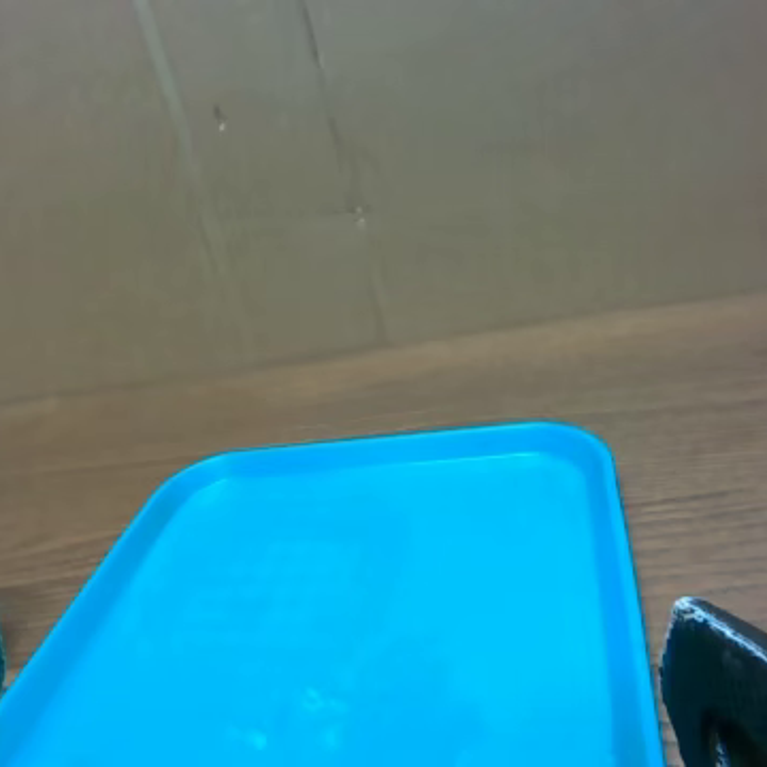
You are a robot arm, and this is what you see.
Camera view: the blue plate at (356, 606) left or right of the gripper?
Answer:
right
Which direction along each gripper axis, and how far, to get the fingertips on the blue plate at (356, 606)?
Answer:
0.013 m right, 0.181 m down and 0.203 m forward
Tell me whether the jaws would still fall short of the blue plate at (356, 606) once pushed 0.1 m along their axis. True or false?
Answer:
true
